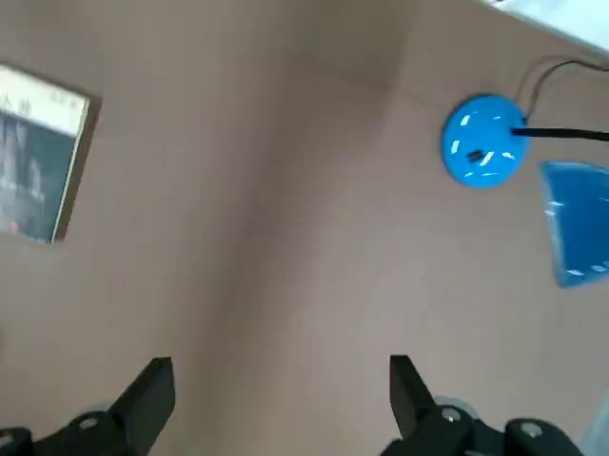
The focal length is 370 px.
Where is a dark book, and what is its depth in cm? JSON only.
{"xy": [38, 166], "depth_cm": 48.9}
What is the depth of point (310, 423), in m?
0.653
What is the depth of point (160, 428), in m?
0.124
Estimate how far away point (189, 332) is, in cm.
58.4
